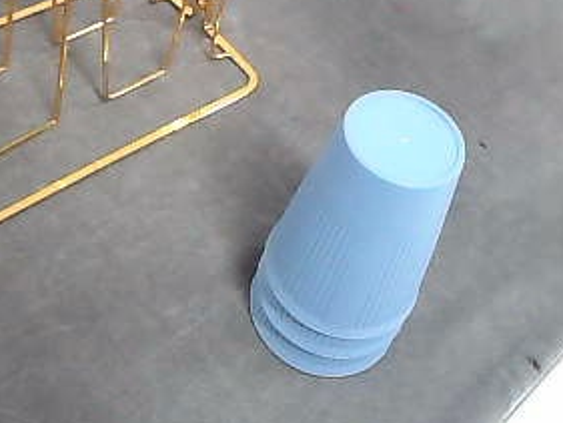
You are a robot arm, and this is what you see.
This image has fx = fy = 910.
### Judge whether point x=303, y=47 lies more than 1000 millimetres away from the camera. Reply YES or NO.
NO.

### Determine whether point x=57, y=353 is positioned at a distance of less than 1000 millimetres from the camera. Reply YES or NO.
YES.

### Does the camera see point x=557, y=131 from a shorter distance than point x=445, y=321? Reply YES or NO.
NO.

